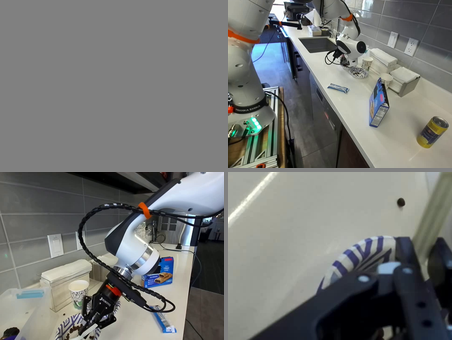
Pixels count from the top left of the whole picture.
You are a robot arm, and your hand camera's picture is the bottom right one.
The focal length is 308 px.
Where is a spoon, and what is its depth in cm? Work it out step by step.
Pixel: (439, 210)
Edge pixels: (425, 207), (445, 217)
Apparent size = sqrt((445 - 425)^2 + (217 - 207)^2) = 22 px
Actual size ≈ 1.1 cm
Depth = focal length * actual size / apparent size = 308 * 1.1 / 22 = 15.4 cm
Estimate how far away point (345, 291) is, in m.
0.112
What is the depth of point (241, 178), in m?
0.190
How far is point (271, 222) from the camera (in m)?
0.197
